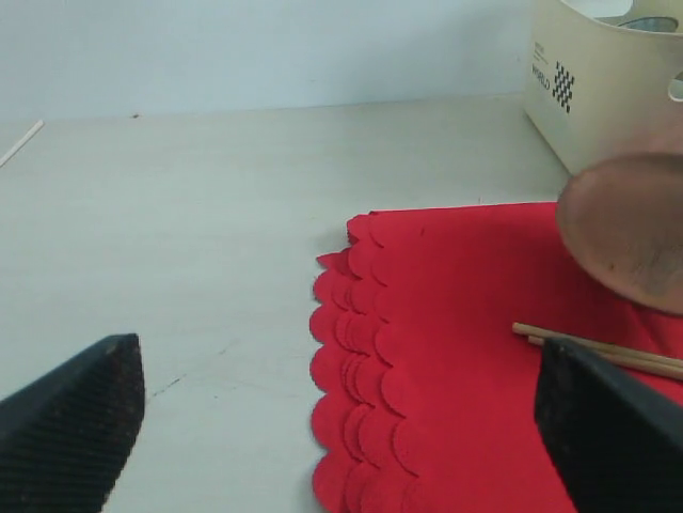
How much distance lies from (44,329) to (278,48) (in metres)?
0.362

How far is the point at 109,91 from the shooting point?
0.583 meters

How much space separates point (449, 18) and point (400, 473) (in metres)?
0.460

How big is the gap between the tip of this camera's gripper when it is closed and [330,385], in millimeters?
180

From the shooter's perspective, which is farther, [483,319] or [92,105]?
[92,105]

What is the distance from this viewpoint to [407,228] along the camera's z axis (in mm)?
400

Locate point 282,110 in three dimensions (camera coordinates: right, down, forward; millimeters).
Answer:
(-66, -140, 602)

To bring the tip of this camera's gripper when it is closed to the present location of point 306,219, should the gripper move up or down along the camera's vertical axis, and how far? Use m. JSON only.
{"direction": "up", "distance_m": 0.043}

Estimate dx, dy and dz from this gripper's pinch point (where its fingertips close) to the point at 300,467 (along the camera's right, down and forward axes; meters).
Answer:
(-0.021, 0.081, 0.136)

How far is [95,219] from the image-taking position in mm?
442

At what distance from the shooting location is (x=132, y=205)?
457mm

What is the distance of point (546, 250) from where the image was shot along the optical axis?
37.0cm

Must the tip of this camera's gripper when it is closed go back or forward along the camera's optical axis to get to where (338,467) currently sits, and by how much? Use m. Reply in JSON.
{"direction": "forward", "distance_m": 0.133}

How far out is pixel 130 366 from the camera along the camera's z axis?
111 mm

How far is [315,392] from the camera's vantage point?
0.949ft

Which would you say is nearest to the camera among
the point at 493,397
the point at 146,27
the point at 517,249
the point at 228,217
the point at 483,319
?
the point at 493,397

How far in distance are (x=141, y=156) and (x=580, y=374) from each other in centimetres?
50.4

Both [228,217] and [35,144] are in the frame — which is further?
[35,144]

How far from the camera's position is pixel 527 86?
1.753ft

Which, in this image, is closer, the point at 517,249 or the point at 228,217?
the point at 517,249

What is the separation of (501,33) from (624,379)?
53.6 centimetres

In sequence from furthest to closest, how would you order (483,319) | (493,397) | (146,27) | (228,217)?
(146,27) → (228,217) → (483,319) → (493,397)

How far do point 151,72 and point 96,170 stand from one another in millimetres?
132

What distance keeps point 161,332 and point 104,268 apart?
3.54 inches

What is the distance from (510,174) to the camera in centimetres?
46.1

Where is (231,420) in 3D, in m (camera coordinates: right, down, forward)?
(-0.057, 0.099, 0.280)

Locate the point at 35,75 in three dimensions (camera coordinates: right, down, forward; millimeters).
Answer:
(-326, -169, 570)
